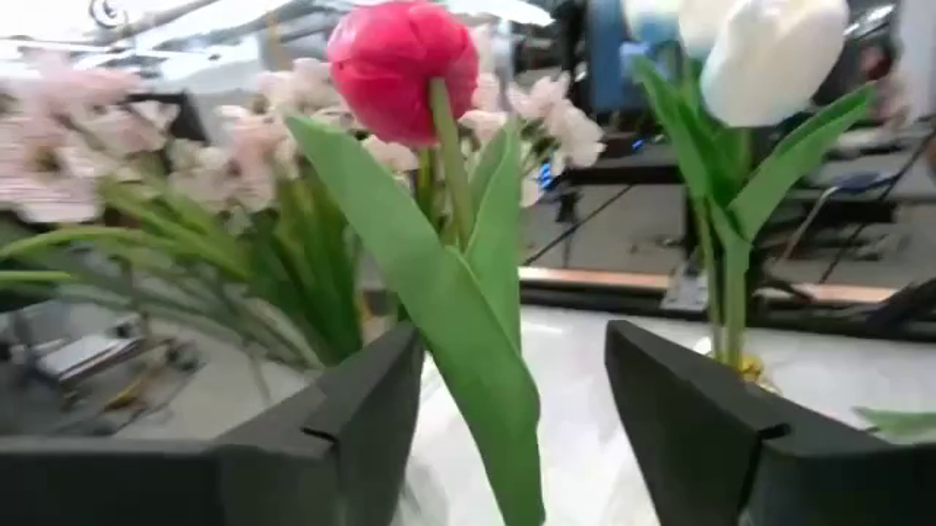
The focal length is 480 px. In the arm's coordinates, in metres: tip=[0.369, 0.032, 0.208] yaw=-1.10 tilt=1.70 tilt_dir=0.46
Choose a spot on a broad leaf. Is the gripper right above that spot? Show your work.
Broad leaf: at (492, 253)
Spot straight below the gripper: (515, 350)
Gap right in the picture ~ -0.003 m
Gap up in the picture ~ 0.000 m
Picture right, in the arm's axes = (cos(yaw), sin(yaw)) = (cos(-1.10), sin(-1.10)) = (0.454, -0.891)
Picture up, in the arm's axes = (-sin(yaw), cos(yaw)) = (0.891, 0.454)
Move = gap right * picture right + gap up * picture up = -0.003 * (0.454, -0.891) + 0.000 * (0.891, 0.454) = (-0.001, 0.003) m
New position = tip + move = (0.369, 0.032) + (-0.001, 0.003) = (0.368, 0.035) m
Length of the move = sqrt((-0.001)**2 + 0.003**2) = 0.003 m
Lined up (within 0.02 m)? 0.003 < 0.02, so yes
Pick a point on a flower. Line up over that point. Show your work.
Flower: at (401, 44)
Spot straight below the gripper: (515, 350)
Gap right in the picture ~ -0.020 m
Gap up in the picture ~ 0.014 m
Picture right, in the arm's axes = (cos(yaw), sin(yaw)) = (cos(-1.10), sin(-1.10)) = (0.454, -0.891)
Picture up, in the arm's axes = (-sin(yaw), cos(yaw)) = (0.891, 0.454)
Move = gap right * picture right + gap up * picture up = -0.020 * (0.454, -0.891) + 0.014 * (0.891, 0.454) = (0.003, 0.024) m
New position = tip + move = (0.369, 0.032) + (0.003, 0.024) = (0.372, 0.056) m
Length of the move = sqrt(0.003**2 + 0.024**2) = 0.024 m
Lined up to begin with (within 0.02 m)? 0.024 >= 0.02, so no
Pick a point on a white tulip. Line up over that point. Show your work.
White tulip: at (781, 35)
Spot straight below the gripper: (515, 350)
Gap right in the picture ~ 0.090 m
Gap up in the picture ~ 0.049 m
Picture right, in the arm's axes = (cos(yaw), sin(yaw)) = (cos(-1.10), sin(-1.10)) = (0.454, -0.891)
Picture up, in the arm's axes = (-sin(yaw), cos(yaw)) = (0.891, 0.454)
Move = gap right * picture right + gap up * picture up = 0.090 * (0.454, -0.891) + 0.049 * (0.891, 0.454) = (0.085, -0.058) m
New position = tip + move = (0.369, 0.032) + (0.085, -0.058) = (0.454, -0.026) m
Length of the move = sqrt(0.085**2 + (-0.058)**2) = 0.103 m
Lined up to begin with (within 0.02 m)? 0.103 >= 0.02, so no
